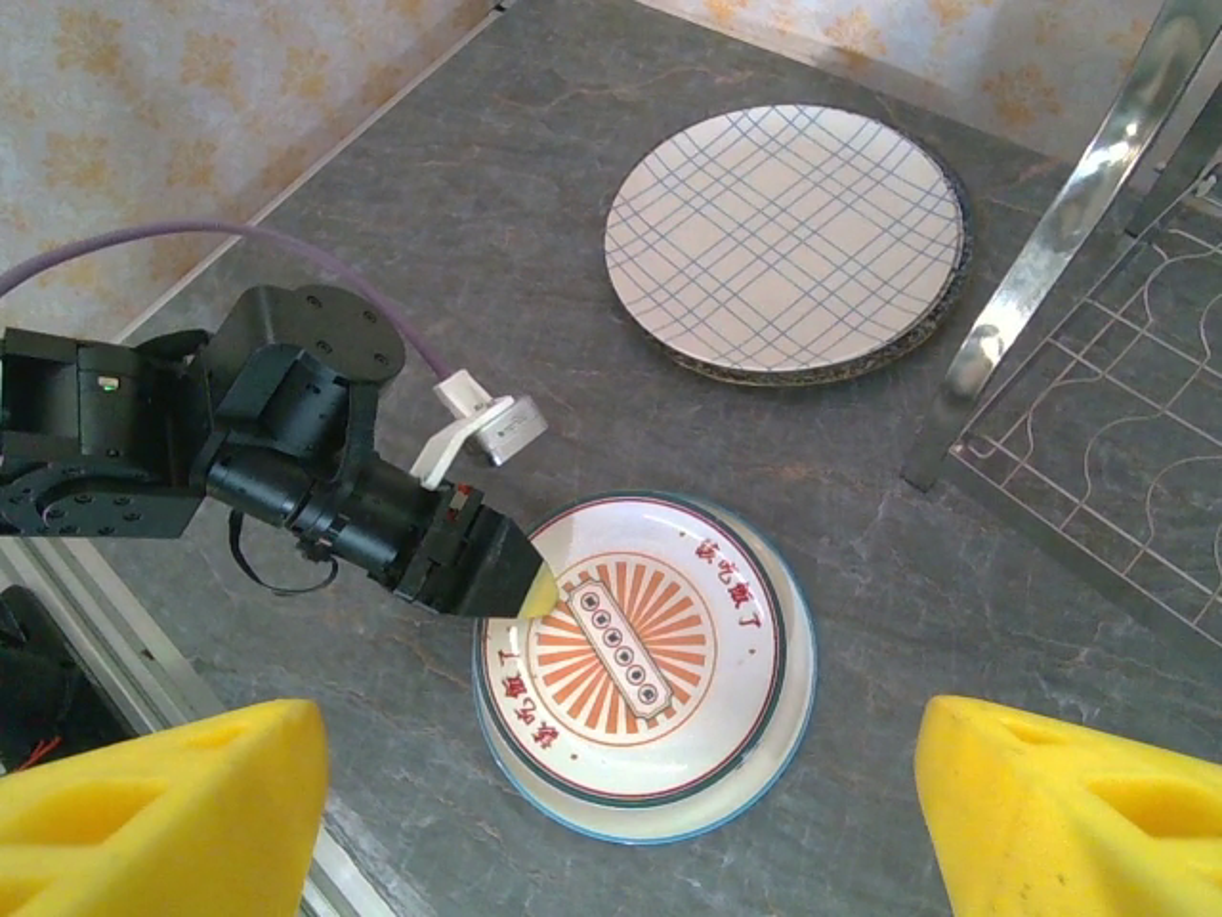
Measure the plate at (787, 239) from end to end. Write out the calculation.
Physical size ≈ 26.2 cm
Endpoints: (606, 245), (969, 245)
Apparent size = 969 − 606 = 363 px
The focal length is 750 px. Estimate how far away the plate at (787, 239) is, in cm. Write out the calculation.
Depth = focal length × physical size ÷ apparent size = 750 × 26.2 ÷ 363 = 54.1 cm
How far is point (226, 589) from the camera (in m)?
0.532
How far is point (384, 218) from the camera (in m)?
0.670
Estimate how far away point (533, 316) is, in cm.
59.2
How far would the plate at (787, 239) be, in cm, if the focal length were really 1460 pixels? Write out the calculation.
Depth = focal length × physical size ÷ apparent size = 1460 × 26.2 ÷ 363 = 105.4 cm
